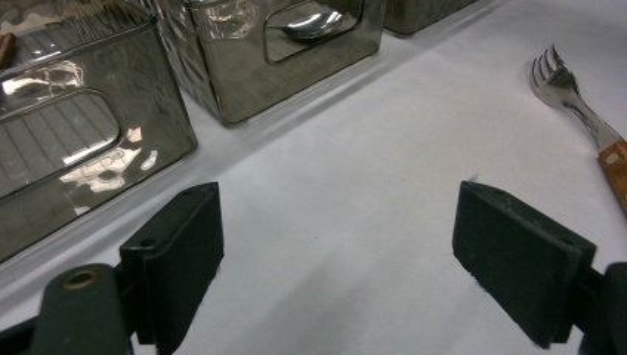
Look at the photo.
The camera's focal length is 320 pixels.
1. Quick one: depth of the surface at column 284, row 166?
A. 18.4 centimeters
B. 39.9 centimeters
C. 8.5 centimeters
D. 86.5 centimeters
A
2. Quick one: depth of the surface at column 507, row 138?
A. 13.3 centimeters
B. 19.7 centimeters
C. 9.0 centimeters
B
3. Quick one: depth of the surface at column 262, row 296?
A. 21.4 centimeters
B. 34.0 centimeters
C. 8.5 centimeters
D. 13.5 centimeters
D
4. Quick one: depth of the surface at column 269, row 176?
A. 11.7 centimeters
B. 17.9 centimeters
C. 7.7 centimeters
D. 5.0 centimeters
B
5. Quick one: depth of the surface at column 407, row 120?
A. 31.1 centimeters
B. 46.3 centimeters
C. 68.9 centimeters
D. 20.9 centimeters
D
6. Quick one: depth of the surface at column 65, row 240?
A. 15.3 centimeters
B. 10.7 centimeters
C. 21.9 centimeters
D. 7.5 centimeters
A
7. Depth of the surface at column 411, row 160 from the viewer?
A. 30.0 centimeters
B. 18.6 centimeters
B
